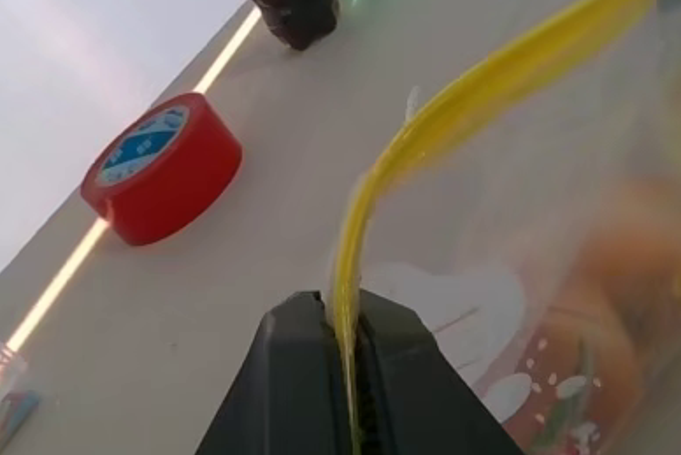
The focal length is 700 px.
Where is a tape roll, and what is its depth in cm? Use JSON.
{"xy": [171, 164], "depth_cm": 43.7}
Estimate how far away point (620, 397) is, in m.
0.184
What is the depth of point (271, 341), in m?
0.077
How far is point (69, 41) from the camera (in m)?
0.819
